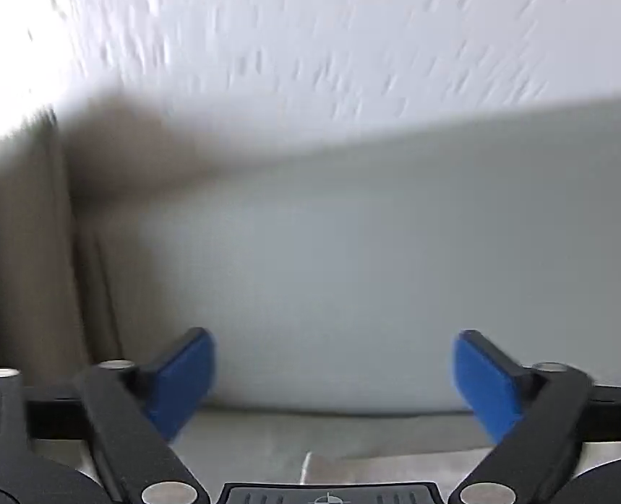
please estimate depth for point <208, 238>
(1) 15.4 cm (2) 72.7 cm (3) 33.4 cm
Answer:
(2) 72.7 cm
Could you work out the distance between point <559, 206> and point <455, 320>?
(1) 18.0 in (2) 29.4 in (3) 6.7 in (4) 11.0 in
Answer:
(3) 6.7 in
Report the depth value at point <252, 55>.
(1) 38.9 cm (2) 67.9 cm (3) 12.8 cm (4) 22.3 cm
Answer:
(2) 67.9 cm
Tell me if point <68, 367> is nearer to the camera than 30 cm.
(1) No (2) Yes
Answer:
(1) No
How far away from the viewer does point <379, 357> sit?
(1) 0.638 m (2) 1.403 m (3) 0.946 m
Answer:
(1) 0.638 m
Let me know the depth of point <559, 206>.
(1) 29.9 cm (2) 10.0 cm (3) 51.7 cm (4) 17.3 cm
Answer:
(3) 51.7 cm
